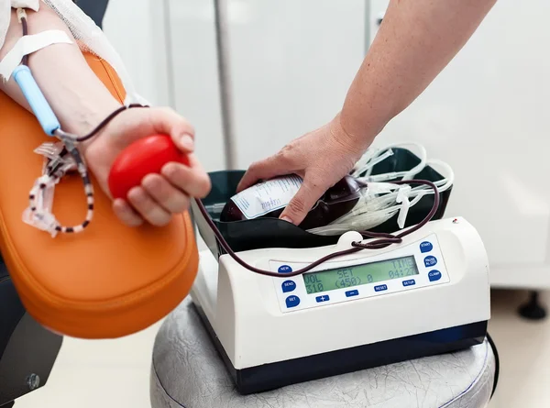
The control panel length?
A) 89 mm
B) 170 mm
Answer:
B
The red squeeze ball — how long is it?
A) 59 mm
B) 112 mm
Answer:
A
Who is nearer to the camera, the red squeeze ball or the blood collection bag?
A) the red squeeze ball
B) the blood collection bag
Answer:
A
